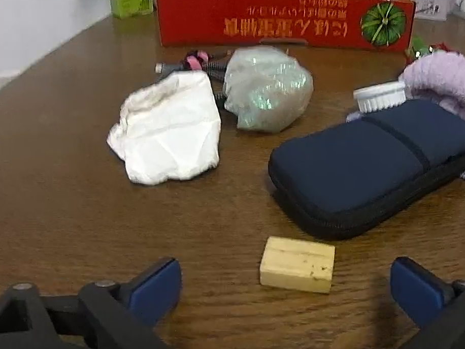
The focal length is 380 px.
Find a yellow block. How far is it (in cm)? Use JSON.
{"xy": [297, 263], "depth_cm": 16.2}
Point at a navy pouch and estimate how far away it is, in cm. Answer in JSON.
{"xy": [371, 163], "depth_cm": 19.9}
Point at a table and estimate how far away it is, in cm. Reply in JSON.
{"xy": [8, 196], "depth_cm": 20.7}
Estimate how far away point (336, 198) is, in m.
0.183
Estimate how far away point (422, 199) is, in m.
0.218
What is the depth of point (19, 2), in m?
0.750
